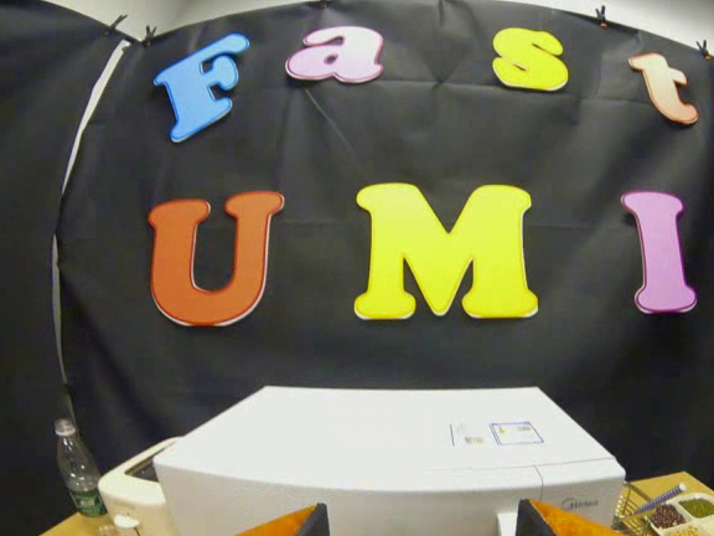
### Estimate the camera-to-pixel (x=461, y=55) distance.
79.7 cm

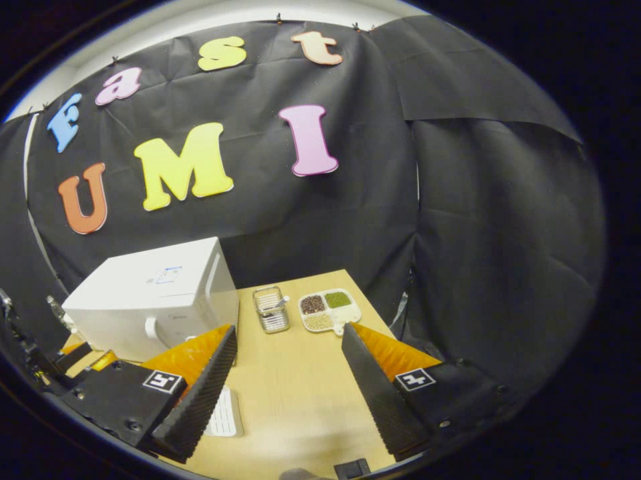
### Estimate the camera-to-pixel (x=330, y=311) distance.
52.9 cm

